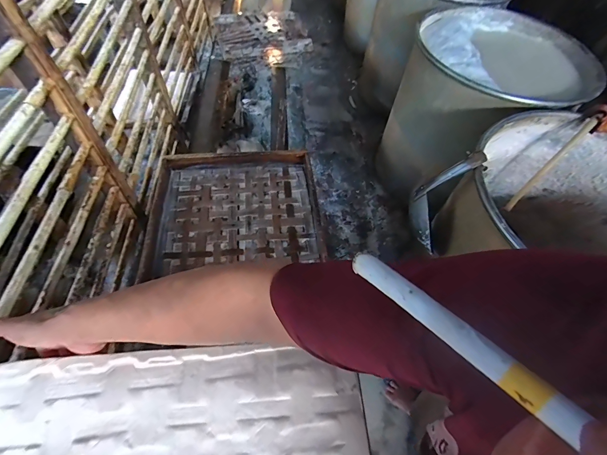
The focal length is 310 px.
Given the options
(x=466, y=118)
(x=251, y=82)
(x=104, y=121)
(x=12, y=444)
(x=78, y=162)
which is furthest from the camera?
(x=251, y=82)

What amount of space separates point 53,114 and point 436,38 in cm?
143.7

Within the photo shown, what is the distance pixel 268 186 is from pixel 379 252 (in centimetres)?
80.0

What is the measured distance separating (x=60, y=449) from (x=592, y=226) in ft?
5.89

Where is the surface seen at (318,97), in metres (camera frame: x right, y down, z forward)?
(0.112, -0.959, 2.248)

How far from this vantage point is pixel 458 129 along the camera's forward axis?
125.6 centimetres

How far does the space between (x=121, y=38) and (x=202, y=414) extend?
55.61 inches

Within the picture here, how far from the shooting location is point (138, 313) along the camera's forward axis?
1.111 ft

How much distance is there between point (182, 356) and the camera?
428 mm

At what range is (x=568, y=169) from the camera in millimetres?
1218

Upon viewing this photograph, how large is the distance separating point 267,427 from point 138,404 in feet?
0.54

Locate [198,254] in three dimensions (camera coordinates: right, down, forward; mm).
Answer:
(-318, 81, 951)

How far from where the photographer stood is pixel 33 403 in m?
0.39

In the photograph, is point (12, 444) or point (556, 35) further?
point (556, 35)

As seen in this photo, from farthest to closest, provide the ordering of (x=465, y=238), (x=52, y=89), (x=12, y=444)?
(x=465, y=238)
(x=52, y=89)
(x=12, y=444)

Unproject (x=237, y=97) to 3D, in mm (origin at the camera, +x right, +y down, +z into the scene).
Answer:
(-474, -937, 2202)

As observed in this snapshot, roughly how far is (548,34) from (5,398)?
202.0 cm

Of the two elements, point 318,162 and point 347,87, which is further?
point 347,87

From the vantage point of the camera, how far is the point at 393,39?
1683mm

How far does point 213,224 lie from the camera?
1.01m

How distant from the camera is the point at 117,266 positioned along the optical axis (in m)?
1.11

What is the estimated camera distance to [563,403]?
6.7cm
